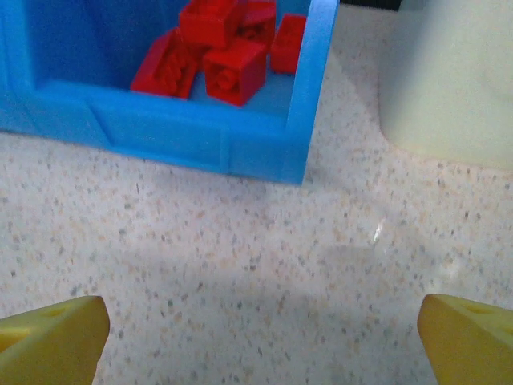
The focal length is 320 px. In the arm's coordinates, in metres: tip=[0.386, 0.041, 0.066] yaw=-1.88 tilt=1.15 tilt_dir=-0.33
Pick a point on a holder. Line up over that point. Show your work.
Holder: pixel (449, 71)
Spot straight below the gripper: (256, 356)
Offset right in the picture ≈ 0.100 m
Offset up in the picture ≈ 0.123 m
Picture right, in the arm's axes = (cos(yaw), sin(yaw)) = (cos(-1.88), sin(-1.88)) = (-0.304, -0.953)
Picture up, in the arm's axes = (-sin(yaw), cos(yaw)) = (0.953, -0.304)
Move = offset right × picture right + offset up × picture up = 0.100 × (-0.304, -0.953) + 0.123 × (0.953, -0.304) = (0.087, -0.133) m
Goal = tip + move = (0.386, 0.041) + (0.087, -0.133) = (0.473, -0.092) m
Distance to move = √(0.087² + (-0.133)²) = 0.159 m
Lined up before moving (within 0.02 m)? 0.159 ≥ 0.02, so no
